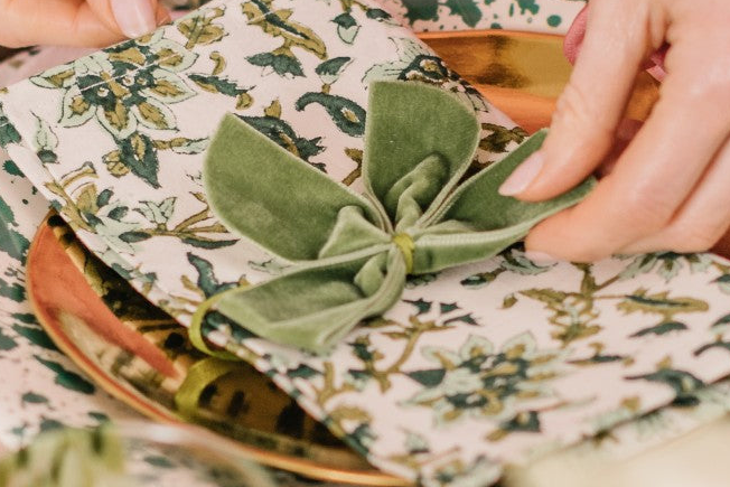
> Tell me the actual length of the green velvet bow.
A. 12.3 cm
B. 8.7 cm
A.
